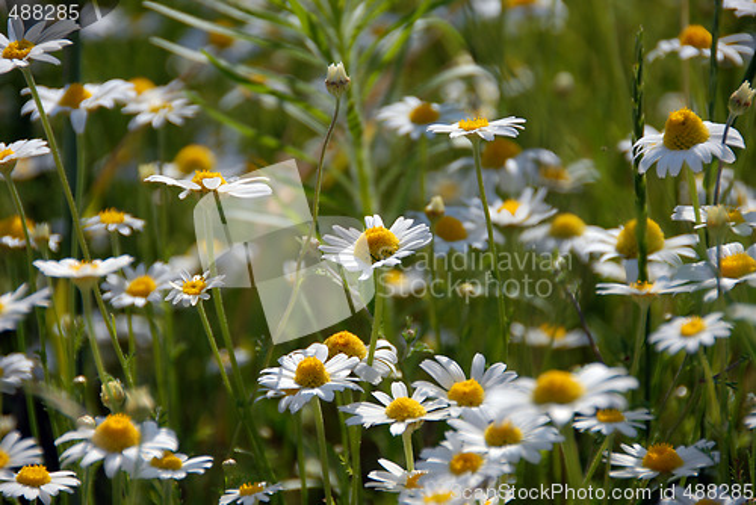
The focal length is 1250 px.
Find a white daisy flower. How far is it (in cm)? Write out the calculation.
Position in the image: (569, 392)
Opposite edges: (492, 399), (637, 384)
Apparent size = √((637 − 492)² + (399 − 384)²) = 146 px
Actual size ≈ 3.0 cm
Depth = focal length × actual size ÷ apparent size = 1250 × 3.0 ÷ 146 = 25.7 cm
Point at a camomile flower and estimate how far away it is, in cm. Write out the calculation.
Position in the image: (115, 443)
Opposite edges: (56, 445), (176, 439)
Apparent size = √((176 − 56)² + (445 − 439)²) = 120 px
Actual size ≈ 2.8 cm
Depth = focal length × actual size ÷ apparent size = 1250 × 2.8 ÷ 120 = 29.2 cm
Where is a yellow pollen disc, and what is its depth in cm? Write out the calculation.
Position in the image: (557, 387)
Opposite edges: (534, 389), (584, 387)
Apparent size = √((584 − 534)² + (389 − 387)²) = 50 px
Actual size ≈ 1.0 cm
Depth = focal length × actual size ÷ apparent size = 1250 × 1.0 ÷ 50 = 25.0 cm
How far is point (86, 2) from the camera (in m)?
0.418
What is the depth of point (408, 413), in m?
0.312
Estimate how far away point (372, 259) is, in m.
0.322
